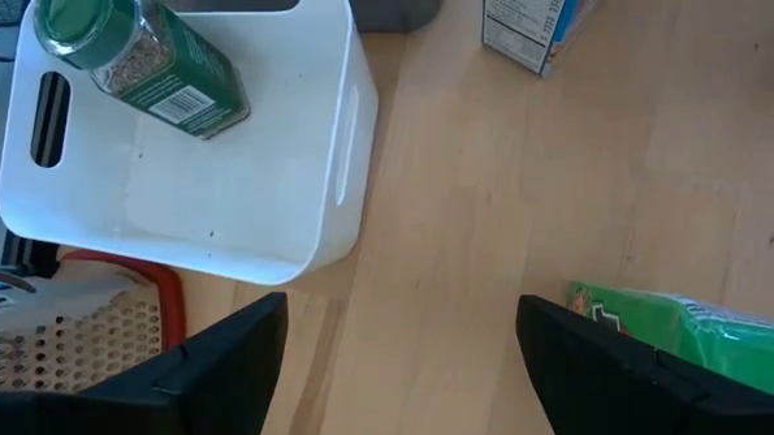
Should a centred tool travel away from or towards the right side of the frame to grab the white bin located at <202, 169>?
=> away from
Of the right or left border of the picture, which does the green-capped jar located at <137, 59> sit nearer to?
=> left
